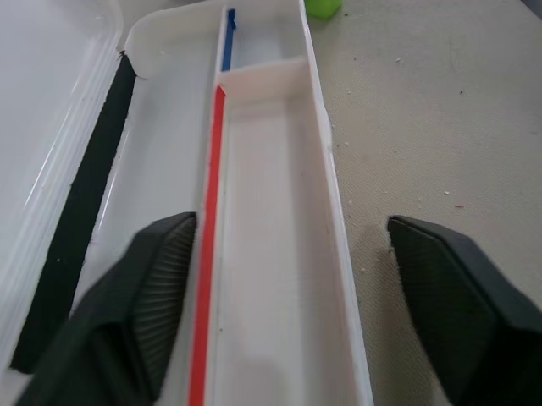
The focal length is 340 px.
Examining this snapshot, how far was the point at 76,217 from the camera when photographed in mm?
111

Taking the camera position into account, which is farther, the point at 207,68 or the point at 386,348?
the point at 207,68

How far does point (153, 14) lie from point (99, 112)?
60 mm

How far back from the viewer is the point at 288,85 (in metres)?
0.135

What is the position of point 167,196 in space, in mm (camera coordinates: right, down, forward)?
(-36, -3, 114)

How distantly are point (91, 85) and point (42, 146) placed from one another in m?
0.037

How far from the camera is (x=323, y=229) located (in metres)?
0.103

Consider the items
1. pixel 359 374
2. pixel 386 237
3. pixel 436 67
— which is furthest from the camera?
pixel 436 67

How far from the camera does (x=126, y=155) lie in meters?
0.127

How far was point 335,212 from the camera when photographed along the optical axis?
97 mm

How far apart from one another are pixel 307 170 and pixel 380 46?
8.0 cm

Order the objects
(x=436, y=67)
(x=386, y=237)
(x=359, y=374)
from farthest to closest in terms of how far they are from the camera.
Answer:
(x=436, y=67), (x=386, y=237), (x=359, y=374)

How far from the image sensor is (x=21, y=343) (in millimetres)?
87

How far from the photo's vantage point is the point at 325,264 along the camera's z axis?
0.317ft

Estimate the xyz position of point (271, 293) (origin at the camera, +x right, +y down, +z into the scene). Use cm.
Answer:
(0.0, 2.5, 9.4)

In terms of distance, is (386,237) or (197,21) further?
(197,21)

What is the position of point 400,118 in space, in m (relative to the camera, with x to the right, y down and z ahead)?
(0.050, -0.033, 0.128)

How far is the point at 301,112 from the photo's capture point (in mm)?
132

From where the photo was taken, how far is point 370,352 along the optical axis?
86 mm

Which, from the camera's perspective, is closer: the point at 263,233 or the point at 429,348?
the point at 429,348

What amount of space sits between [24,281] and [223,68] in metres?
0.103

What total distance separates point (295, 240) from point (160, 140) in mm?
68

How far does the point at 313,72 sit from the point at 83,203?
0.316 feet
